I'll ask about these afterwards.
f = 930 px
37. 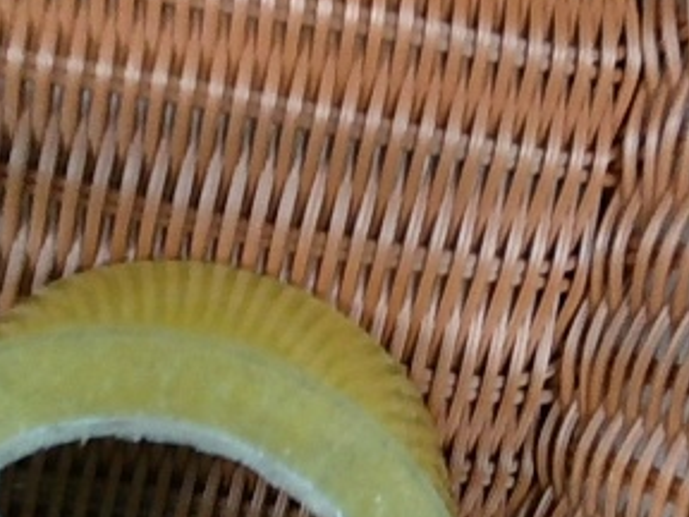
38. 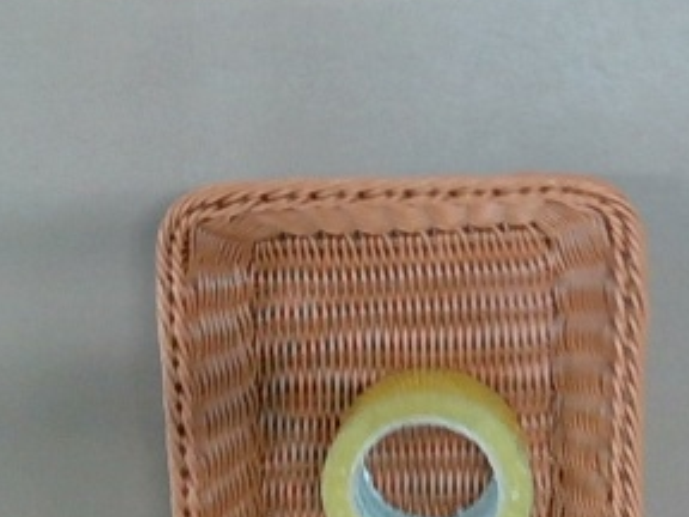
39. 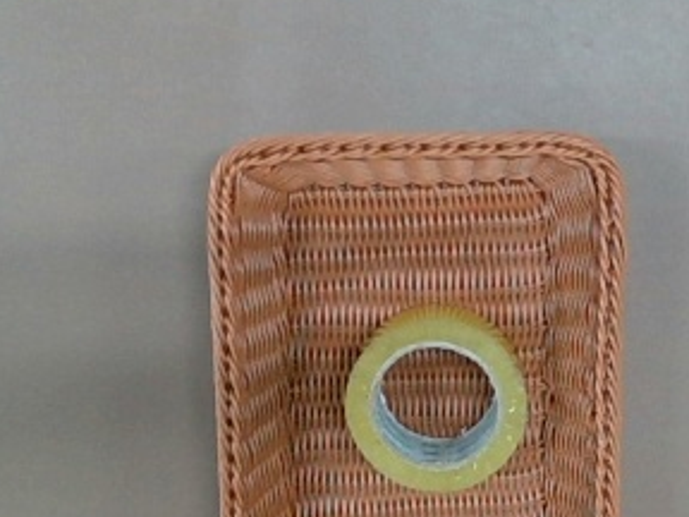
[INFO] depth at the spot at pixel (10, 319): 63.8 cm
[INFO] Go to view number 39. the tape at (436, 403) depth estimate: 61.7 cm
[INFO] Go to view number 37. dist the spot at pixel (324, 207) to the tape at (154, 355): 6.1 cm
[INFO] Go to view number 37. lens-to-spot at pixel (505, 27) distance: 18.0 cm
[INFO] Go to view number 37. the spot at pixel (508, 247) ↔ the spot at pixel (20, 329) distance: 9.4 cm
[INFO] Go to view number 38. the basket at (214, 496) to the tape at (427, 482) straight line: 12.1 cm
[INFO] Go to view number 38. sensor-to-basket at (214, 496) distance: 51.3 cm
